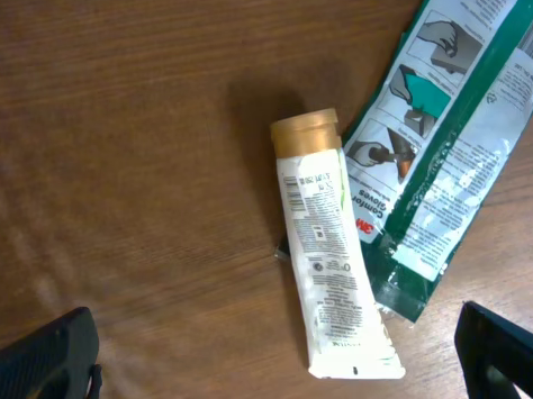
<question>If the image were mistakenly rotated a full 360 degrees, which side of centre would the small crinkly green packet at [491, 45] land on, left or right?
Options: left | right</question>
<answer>right</answer>
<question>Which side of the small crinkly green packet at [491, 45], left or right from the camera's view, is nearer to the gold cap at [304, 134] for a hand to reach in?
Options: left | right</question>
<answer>left</answer>
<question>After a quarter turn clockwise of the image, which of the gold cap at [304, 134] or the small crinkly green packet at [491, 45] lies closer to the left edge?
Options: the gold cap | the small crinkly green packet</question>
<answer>the gold cap</answer>
